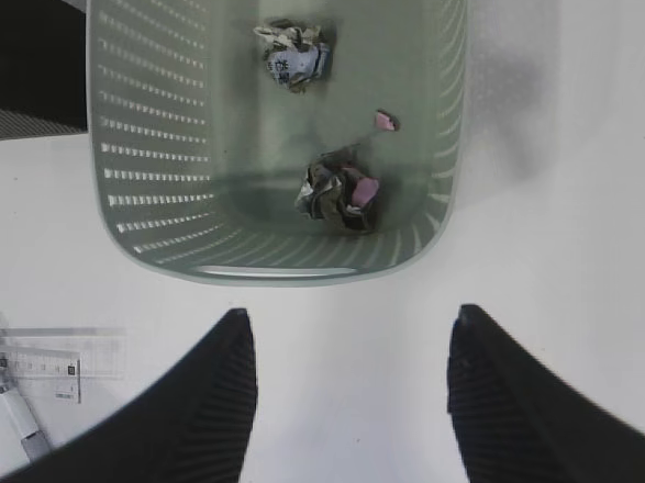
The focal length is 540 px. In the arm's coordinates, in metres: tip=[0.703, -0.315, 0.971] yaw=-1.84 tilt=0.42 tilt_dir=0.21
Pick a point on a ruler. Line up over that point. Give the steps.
Ruler: at (42, 372)
Spot straight below the gripper: (391, 261)
Error right in the picture ≈ -0.211 m
Error up in the picture ≈ -0.079 m
Picture right, in the arm's axes = (cos(yaw), sin(yaw)) = (cos(-1.84), sin(-1.84)) = (-0.266, -0.964)
Picture up, in the arm's axes = (-sin(yaw), cos(yaw)) = (0.964, -0.266)
Move = error right × picture right + error up × picture up = -0.211 × (-0.266, -0.964) + (-0.079) × (0.964, -0.266) = (-0.020, 0.224) m
Goal = tip + move = (0.703, -0.315) + (-0.020, 0.224) = (0.683, -0.091) m
Length of the move = √((-0.020)² + 0.224²) = 0.225 m
Lined up already (within 0.02 m)? 0.225 ≥ 0.02, so no
